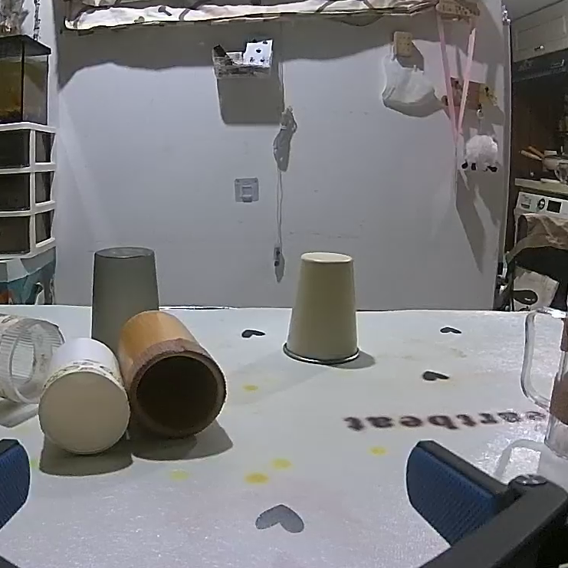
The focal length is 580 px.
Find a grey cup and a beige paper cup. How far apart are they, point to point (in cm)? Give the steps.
Grey cup: pixel (124, 293), depth ≈ 54.9 cm
Beige paper cup: pixel (323, 310), depth ≈ 58.1 cm
Difference in the image plane ≈ 19.8 cm
Depth difference = 58.1 - 54.9 = 3.2 cm
Total distance = √(difference in the image plane² + depth difference²) = √(19.8² + 3.2²) = 20.1 cm
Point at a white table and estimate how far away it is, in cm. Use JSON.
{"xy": [297, 489], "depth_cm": 35.9}
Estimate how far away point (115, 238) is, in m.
1.361
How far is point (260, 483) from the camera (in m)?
0.367
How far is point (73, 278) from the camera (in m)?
1.385
